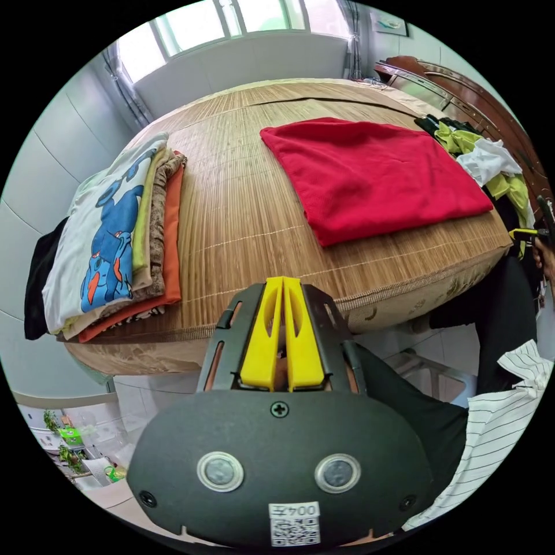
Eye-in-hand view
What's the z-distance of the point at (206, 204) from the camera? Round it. About 29 centimetres from the camera.
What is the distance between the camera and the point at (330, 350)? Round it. 7 centimetres or so.
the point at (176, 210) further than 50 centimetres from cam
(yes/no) No.
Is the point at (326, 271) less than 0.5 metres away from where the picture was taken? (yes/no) Yes.
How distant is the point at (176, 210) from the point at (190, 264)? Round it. Approximately 15 centimetres.
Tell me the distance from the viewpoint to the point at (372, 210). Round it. It's about 23 centimetres away.
